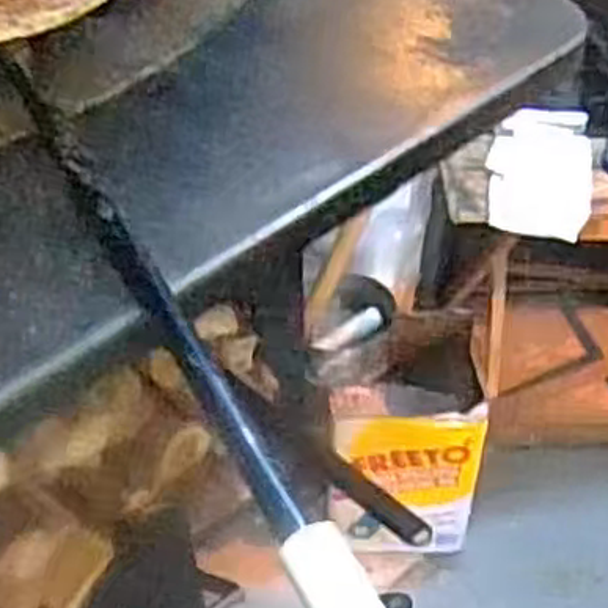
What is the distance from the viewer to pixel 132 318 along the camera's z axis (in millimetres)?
613

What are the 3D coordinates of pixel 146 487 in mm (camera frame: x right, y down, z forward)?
(-194, 229, 1328)

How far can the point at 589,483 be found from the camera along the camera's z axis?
209.6 centimetres

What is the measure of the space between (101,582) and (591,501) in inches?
44.49

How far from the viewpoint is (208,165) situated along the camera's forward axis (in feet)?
2.33

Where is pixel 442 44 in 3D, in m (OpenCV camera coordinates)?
(0.111, -0.207, 0.833)

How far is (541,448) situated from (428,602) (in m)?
0.51

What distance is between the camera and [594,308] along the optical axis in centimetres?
208.7

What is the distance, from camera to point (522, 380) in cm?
213.3

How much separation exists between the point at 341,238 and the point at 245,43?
2.039 feet

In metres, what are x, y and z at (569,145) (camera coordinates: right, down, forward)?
(0.376, -0.225, 1.463)

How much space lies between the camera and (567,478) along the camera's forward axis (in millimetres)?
2109

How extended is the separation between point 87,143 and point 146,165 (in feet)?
0.14

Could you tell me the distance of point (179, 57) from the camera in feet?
2.69

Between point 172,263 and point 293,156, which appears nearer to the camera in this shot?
point 172,263

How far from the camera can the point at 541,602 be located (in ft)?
5.80

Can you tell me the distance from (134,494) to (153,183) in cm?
72.0

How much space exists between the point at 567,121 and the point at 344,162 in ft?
2.78

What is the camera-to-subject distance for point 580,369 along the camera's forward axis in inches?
82.13

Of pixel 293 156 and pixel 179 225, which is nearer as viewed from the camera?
pixel 179 225
